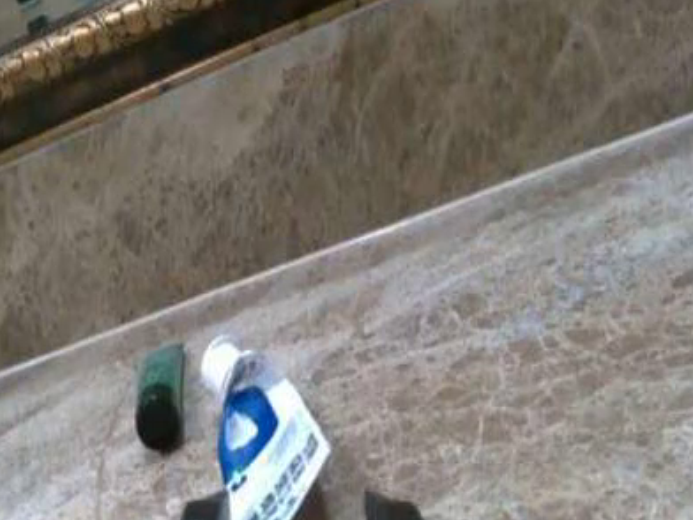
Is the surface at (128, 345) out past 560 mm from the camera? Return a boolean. False
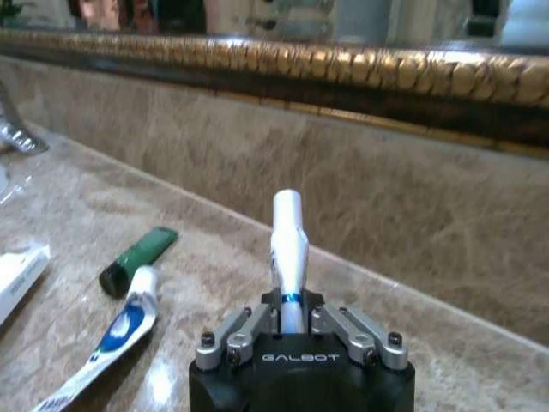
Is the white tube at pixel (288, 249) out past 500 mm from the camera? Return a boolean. False
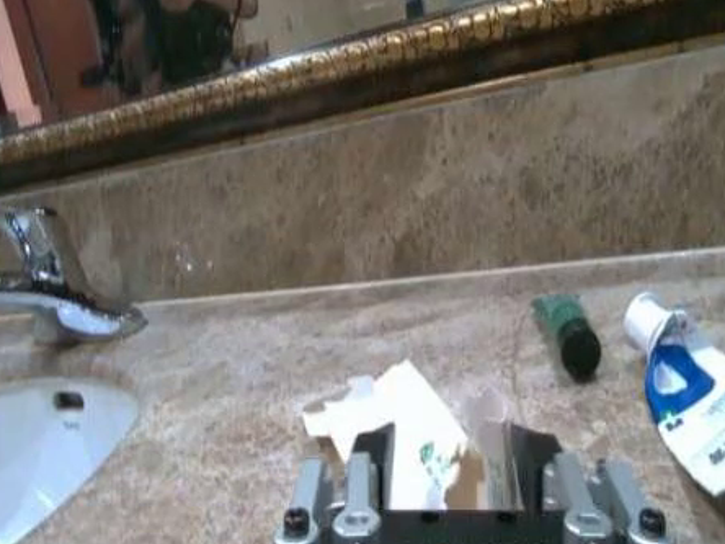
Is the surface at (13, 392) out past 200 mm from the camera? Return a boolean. True
